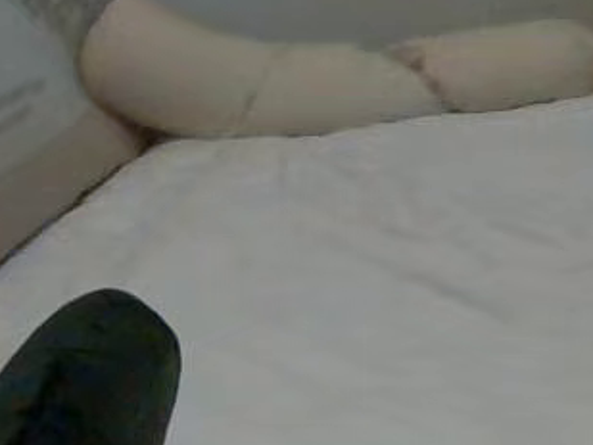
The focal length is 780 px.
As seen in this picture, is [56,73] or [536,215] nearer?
[536,215]

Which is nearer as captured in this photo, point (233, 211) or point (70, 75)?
point (233, 211)

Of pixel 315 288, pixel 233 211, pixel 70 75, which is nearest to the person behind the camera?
pixel 315 288

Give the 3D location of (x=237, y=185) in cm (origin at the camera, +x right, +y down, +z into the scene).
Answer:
(-6.6, -4.2, 91.4)

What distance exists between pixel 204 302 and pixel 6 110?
0.36m

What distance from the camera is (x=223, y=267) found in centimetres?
70.6

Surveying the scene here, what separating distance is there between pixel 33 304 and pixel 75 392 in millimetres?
639

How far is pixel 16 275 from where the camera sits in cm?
74.9

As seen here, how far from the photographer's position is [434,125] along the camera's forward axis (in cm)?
102.1

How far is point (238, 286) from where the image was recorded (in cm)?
66.1

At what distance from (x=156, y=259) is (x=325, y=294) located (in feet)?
0.63

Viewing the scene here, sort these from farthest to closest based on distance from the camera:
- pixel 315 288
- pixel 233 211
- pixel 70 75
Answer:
pixel 70 75 → pixel 233 211 → pixel 315 288

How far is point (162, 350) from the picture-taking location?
0.320ft

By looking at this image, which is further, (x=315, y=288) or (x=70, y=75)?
(x=70, y=75)

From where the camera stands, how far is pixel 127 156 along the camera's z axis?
1.09m

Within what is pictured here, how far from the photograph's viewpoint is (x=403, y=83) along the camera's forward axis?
3.621 ft

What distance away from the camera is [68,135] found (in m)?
0.96

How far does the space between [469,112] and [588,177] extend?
0.33 m

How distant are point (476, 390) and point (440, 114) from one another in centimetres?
67.0

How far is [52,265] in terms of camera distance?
2.509 feet

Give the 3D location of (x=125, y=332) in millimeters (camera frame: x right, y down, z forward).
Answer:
(-19, 12, 90)

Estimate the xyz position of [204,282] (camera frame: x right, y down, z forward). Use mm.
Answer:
(-78, 52, 680)

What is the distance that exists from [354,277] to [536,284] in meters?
0.15
